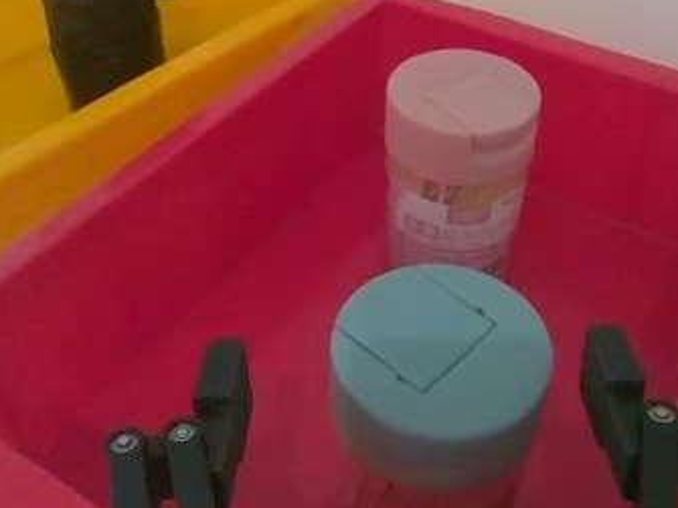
<question>Determine whether the point at (608,126) is located at a distance greater than 50 cm from the camera. Yes or no?</question>
<answer>No</answer>
<question>Determine whether the red bin at (21,391) is located at a distance greater than 50 cm from the camera. Yes or no?</question>
<answer>No</answer>
<question>What's the range from the camera to the blue-lidded jar at (442,367) in cm? Digits only.</question>
<answer>17.0</answer>
<question>Which would the camera see as farther away: the point at (286,270) or the point at (440,237)?</question>
<answer>point at (286,270)</answer>
<question>How far apart are the pink-lidded jar at (460,164) and the red bin at (21,391) in real space, point to point in cm? Digits only.</question>
<answer>14.1</answer>
<question>At what distance from the camera does the pink-lidded jar at (460,164) appear in cm? Digits only.</question>
<answer>23.7</answer>
